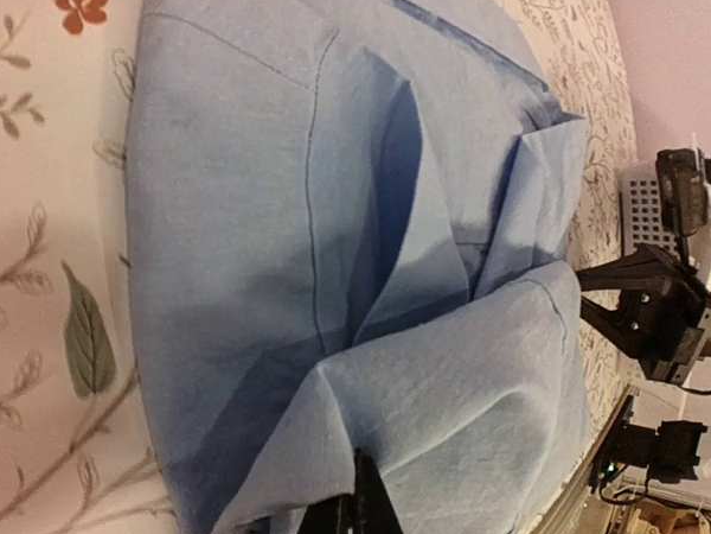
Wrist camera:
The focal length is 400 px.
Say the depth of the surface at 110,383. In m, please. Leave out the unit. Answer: 0.091
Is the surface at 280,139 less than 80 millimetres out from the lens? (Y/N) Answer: N
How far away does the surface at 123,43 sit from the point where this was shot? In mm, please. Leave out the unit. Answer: 87
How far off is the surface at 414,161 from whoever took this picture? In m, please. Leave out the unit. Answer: 0.155
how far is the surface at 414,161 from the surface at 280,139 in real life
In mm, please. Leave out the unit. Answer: 59
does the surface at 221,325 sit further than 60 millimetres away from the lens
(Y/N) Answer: Y
